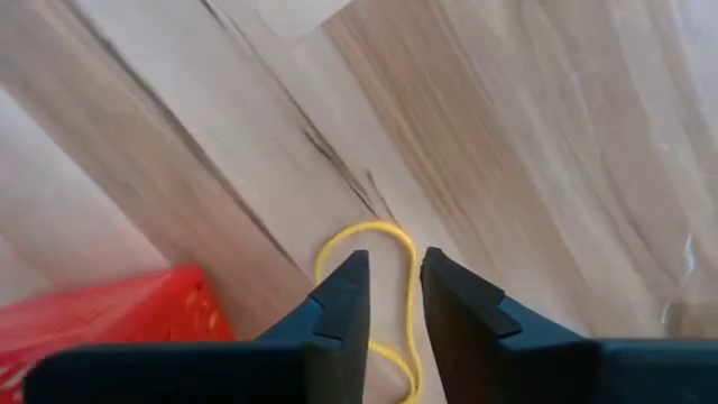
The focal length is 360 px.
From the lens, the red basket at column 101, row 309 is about 0.112 m away.
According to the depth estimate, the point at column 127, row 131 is 0.123 m from the camera.
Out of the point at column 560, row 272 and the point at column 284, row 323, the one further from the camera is the point at column 560, row 272.
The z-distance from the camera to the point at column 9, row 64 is 0.118 m.
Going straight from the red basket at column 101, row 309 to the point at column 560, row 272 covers 0.153 m.
